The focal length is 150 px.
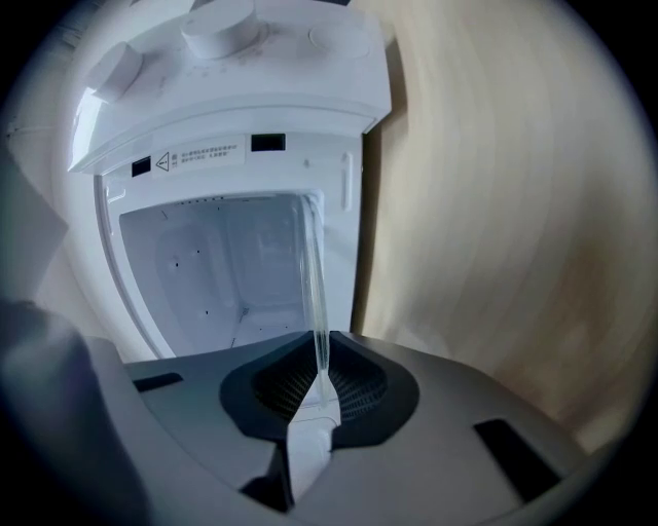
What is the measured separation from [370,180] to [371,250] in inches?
2.61

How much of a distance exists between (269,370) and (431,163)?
0.466ft

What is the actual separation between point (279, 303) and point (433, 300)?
386 mm

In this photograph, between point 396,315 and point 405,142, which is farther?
point 396,315

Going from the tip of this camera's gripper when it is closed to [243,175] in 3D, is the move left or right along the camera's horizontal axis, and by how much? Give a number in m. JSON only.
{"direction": "left", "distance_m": 0.051}

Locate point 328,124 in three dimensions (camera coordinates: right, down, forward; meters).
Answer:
(-0.001, -0.092, 0.087)

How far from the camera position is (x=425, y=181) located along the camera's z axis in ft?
0.27

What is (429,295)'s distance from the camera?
0.09 m

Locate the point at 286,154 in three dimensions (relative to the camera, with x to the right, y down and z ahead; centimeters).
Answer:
(-3.0, -7.1, 9.2)

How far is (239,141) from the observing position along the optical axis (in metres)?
0.08

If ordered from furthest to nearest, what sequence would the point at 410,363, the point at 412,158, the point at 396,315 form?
the point at 396,315, the point at 412,158, the point at 410,363

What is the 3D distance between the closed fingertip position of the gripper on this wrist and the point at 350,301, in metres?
0.05

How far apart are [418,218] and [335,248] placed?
2.54 inches

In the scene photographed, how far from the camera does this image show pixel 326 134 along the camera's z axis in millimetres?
93

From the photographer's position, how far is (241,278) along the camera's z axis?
1.149ft

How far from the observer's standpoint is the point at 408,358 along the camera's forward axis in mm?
68

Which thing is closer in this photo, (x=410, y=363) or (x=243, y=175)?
(x=410, y=363)

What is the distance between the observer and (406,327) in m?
0.11

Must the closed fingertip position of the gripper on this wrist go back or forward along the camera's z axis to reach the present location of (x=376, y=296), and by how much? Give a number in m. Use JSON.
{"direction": "forward", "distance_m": 0.040}

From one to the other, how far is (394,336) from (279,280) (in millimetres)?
322

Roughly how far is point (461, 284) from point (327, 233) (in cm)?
9.4

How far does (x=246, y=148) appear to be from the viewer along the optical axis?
0.08m

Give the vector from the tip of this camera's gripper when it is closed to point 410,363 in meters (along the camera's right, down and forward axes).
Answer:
(0.047, -0.001, -0.043)

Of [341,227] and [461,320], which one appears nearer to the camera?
[461,320]

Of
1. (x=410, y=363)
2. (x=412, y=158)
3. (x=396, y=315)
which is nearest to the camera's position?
(x=410, y=363)

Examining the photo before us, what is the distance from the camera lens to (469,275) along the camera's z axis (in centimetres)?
6.4

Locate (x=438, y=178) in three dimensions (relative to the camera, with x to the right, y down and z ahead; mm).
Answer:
(62, -47, 73)
